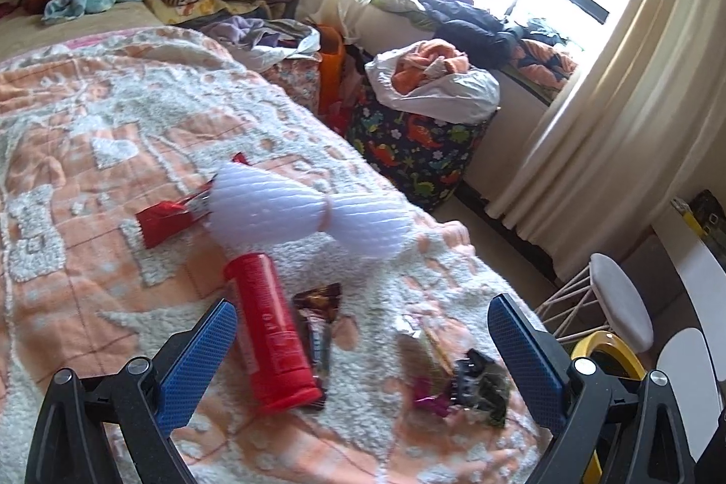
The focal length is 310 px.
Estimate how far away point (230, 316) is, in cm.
10.1
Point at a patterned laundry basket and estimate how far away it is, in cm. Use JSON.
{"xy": [424, 155], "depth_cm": 103.3}
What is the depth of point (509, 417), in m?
0.189
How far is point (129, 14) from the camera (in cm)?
54.0
